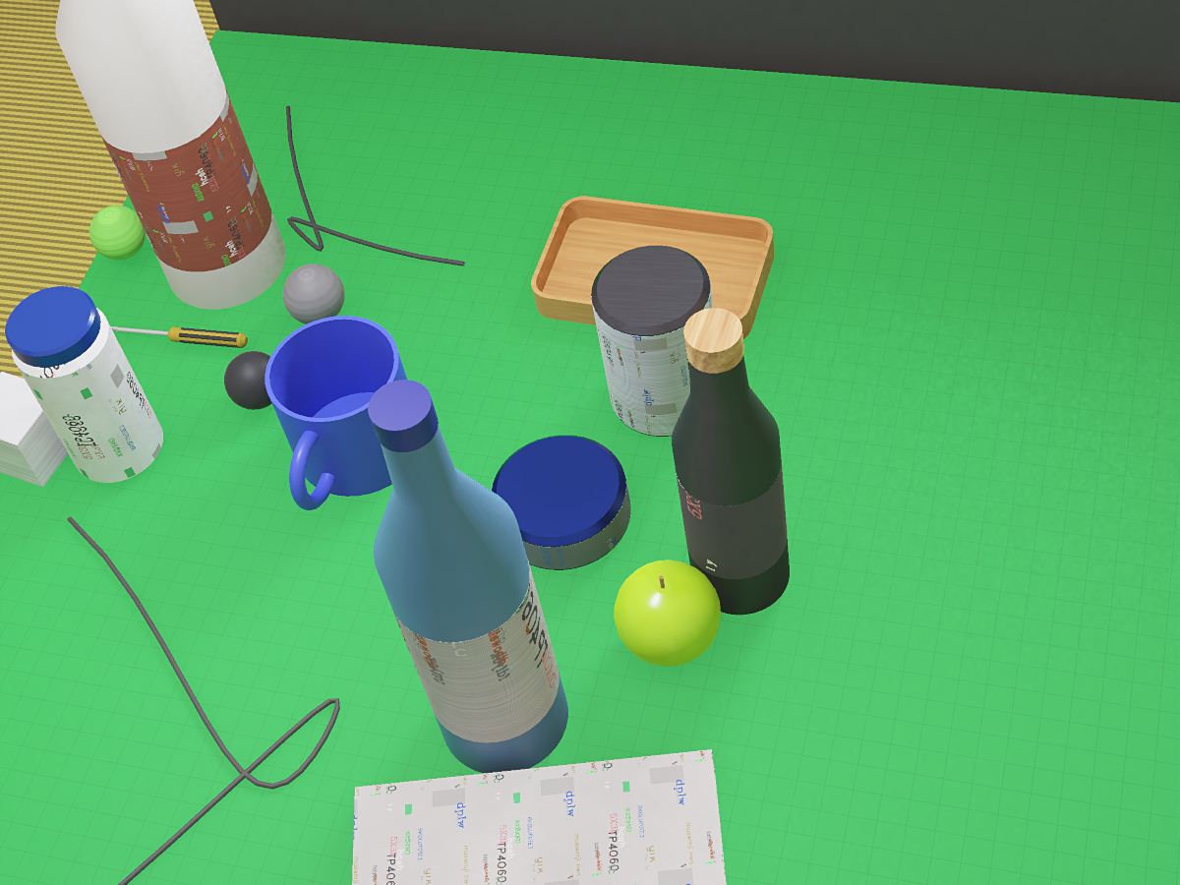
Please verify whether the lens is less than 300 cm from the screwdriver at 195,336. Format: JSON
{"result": true}
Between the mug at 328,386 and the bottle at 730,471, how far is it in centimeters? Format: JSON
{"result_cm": 35.0}
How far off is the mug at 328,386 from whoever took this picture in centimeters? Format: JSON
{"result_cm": 124.8}
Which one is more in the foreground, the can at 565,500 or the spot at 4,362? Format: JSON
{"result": "can at 565,500"}
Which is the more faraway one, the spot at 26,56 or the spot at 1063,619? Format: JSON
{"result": "spot at 26,56"}
